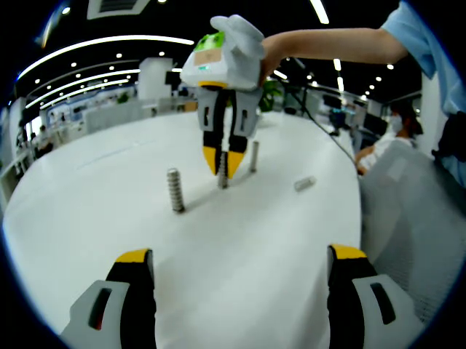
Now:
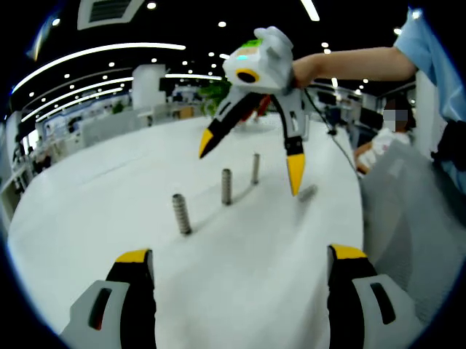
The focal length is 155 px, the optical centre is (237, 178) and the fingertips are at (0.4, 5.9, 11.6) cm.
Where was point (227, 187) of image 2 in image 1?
[224, 171]
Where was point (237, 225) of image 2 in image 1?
[231, 208]
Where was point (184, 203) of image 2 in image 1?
[179, 178]
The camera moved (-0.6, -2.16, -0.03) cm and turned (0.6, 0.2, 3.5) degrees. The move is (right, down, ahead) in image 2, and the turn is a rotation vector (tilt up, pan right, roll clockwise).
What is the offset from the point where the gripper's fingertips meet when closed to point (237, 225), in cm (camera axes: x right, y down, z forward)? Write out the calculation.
Same point in image 1: (231, 208)
Lens distortion: too large to triangulate
Depth by eye: about 20.0 cm
Right of the camera: about 0.0 cm
Down from the camera: about 6.4 cm
From the fingertips = (right, down, depth) - fingertips = (0.0, 6.4, 20.0) - (0.4, 5.9, 11.6) = (-0.4, 0.5, 8.4) cm
Would the fingertips close on that exact spot? no
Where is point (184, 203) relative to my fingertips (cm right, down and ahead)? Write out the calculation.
Same point in image 1: (179, 178)
Lens distortion: too large to triangulate
Depth by eye: about 16.2 cm
Right of the camera: about -5.8 cm
Down from the camera: about 2.8 cm
From the fingertips = (right, down, depth) - fingertips = (-5.8, 2.8, 16.2) - (0.4, 5.9, 11.6) = (-6.2, -3.1, 4.6) cm
Would the fingertips close on that exact spot? no
